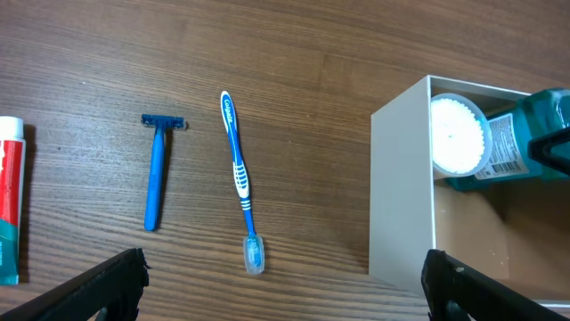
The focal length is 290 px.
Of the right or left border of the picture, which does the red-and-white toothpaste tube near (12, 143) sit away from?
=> right
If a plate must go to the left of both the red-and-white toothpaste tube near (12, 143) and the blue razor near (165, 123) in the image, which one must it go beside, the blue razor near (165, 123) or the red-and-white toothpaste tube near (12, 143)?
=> the red-and-white toothpaste tube
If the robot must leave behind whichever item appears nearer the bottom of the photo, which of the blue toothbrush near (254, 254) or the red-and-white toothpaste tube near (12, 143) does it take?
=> the red-and-white toothpaste tube
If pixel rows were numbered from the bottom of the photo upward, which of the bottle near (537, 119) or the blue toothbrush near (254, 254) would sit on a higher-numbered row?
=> the bottle
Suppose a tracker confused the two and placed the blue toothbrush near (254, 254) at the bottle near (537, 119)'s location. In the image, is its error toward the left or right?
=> right
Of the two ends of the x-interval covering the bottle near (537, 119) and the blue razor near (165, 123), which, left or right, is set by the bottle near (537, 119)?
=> right
